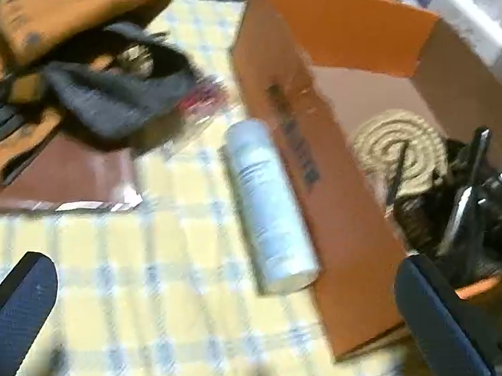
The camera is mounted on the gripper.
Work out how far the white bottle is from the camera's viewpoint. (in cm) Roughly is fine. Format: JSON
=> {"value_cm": 24}
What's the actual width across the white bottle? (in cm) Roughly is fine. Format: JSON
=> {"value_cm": 4}
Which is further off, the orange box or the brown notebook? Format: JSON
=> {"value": "orange box"}
